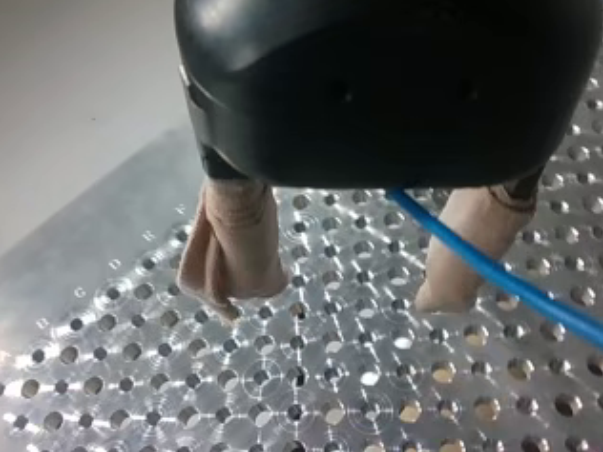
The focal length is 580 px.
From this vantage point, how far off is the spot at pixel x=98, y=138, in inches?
Approximately 52.2 in.
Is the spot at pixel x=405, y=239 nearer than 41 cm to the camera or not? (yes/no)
Yes
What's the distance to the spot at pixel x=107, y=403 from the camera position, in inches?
Maybe 9.4 in.
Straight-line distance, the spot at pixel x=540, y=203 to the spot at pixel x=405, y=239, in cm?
I get 6.1 cm.
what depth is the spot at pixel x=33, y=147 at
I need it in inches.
Its depth is about 52.9 in.
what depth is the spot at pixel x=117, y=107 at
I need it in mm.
Its depth is about 1371 mm.
